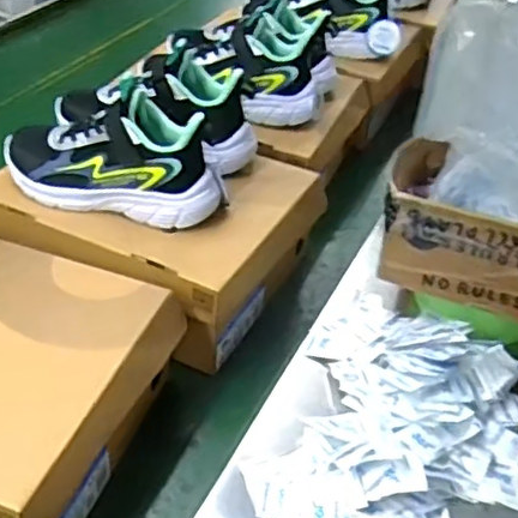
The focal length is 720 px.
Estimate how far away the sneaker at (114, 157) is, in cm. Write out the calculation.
Edges: (10, 177), (221, 178)
True size parallel to the image plane ≈ 20.9 cm
Apparent size = sqrt((221 - 10)^2 + (178 - 177)^2) = 211 px
Depth = focal length * true size / apparent size = 720 * 20.9 / 211 = 71.3 cm
